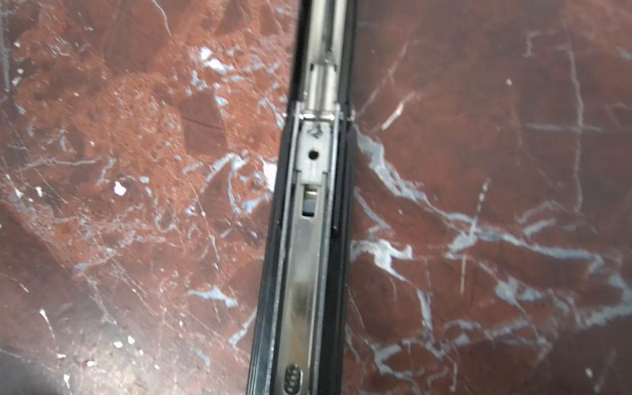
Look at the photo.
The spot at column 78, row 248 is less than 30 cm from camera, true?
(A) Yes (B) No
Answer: (A) Yes
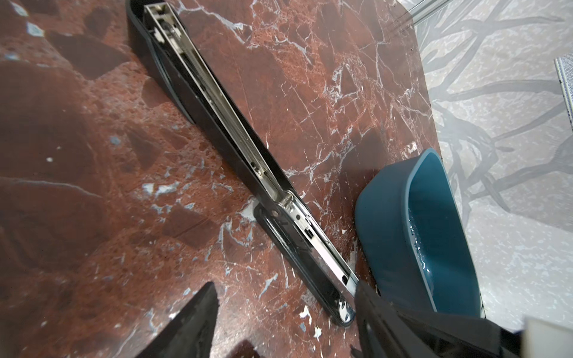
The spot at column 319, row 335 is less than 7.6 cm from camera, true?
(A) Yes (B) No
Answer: (B) No
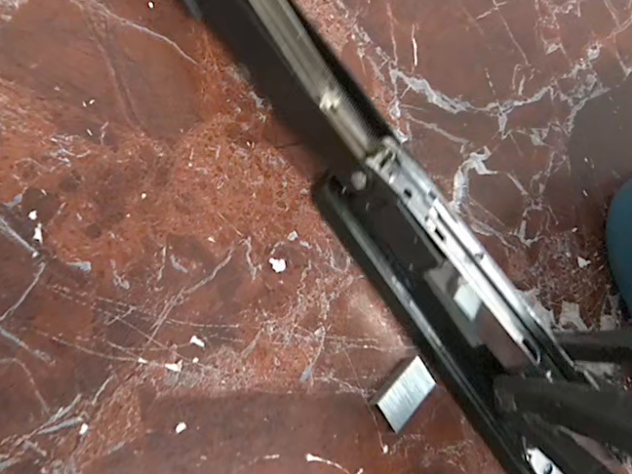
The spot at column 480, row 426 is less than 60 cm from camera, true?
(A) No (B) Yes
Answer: (B) Yes
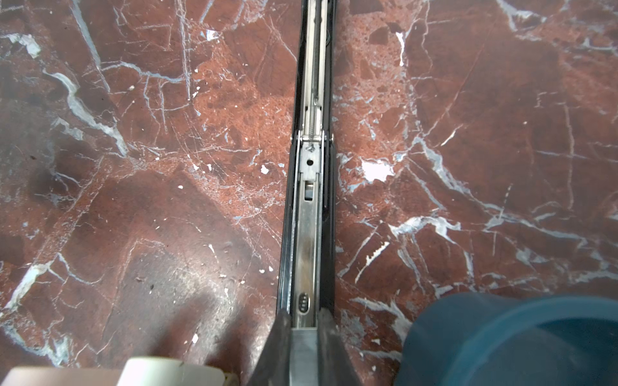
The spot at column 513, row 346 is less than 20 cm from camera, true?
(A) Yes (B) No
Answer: (A) Yes
